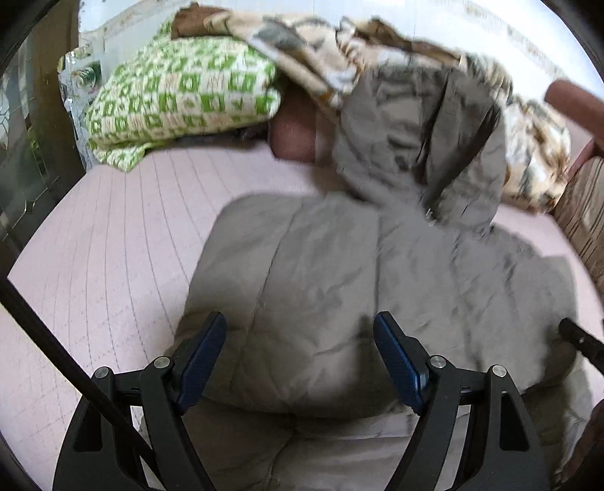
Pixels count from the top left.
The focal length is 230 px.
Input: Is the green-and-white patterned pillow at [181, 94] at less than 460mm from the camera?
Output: Yes.
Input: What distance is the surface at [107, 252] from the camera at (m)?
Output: Roughly 0.233m.
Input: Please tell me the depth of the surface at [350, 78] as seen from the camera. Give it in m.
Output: It's about 0.309m away.
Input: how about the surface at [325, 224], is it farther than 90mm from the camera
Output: Yes.
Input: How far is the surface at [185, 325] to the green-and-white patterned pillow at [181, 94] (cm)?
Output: Estimated: 37.2cm.
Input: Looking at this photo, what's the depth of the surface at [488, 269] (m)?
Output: Its depth is about 0.164m.
